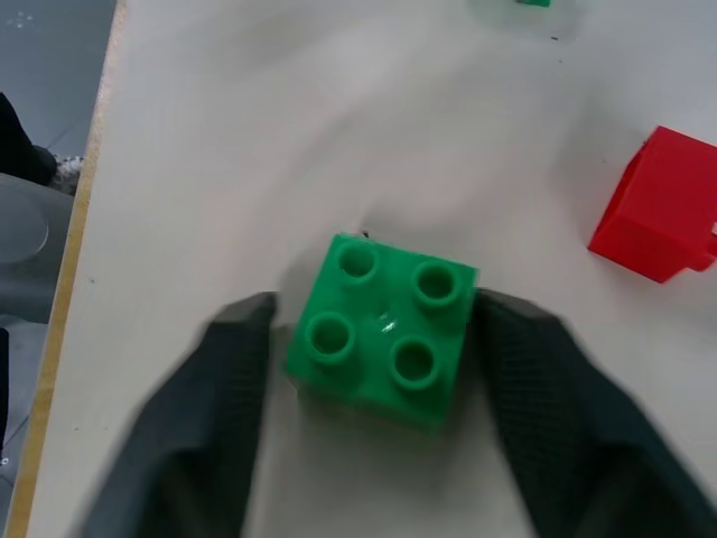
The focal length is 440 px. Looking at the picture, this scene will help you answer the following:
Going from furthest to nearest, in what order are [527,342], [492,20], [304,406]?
[492,20] > [304,406] > [527,342]

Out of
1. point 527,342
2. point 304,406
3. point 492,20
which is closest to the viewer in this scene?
point 527,342

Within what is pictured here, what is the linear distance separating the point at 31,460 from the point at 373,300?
0.279ft

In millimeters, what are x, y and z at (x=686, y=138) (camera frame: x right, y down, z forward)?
(82, -32, 107)

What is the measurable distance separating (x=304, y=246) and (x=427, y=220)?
3.4 centimetres

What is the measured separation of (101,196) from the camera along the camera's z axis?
12.6 centimetres

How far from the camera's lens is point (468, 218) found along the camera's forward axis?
0.12 metres

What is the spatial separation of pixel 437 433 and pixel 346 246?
0.145 feet

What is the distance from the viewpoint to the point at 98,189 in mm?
127

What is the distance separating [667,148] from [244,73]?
0.13 m

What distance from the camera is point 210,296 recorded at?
11.4 cm

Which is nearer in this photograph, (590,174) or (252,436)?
(252,436)

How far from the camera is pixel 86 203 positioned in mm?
129

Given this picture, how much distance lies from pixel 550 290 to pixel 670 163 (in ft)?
0.13

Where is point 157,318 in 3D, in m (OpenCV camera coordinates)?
(-0.049, 0.013, 0.111)

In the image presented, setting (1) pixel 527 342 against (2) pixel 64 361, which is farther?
(2) pixel 64 361

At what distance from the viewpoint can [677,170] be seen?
0.10 metres

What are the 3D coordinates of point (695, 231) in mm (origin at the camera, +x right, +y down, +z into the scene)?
(76, -8, 97)

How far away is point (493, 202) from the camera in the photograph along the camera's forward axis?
124 millimetres

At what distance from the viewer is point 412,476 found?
90 millimetres

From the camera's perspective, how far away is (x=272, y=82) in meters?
0.15

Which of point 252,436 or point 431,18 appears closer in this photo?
point 252,436
